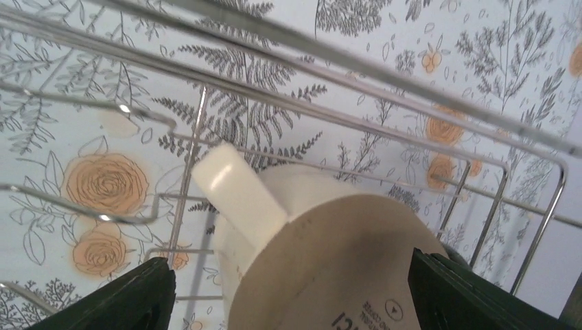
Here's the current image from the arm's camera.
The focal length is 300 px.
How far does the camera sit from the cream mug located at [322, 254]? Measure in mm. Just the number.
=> 93
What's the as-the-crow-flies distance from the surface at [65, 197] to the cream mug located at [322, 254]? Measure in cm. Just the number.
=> 14.5
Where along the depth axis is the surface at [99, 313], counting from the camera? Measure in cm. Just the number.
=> 6.3
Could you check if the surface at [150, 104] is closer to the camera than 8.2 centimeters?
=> No
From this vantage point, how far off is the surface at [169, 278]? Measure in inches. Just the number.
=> 3.7
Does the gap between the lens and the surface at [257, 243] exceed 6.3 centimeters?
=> Yes
